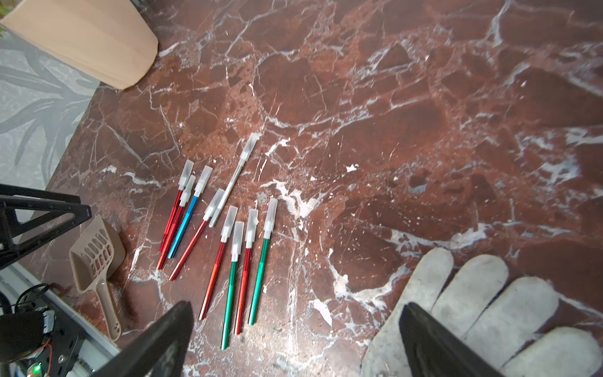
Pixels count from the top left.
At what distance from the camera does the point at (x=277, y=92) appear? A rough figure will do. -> 34 centimetres
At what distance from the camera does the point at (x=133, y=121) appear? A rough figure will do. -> 46 centimetres
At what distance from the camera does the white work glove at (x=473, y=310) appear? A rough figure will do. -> 19 centimetres
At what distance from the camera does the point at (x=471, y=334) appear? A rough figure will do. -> 18 centimetres
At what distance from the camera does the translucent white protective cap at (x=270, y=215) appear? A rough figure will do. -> 28 centimetres
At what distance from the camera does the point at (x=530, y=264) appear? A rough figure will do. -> 19 centimetres
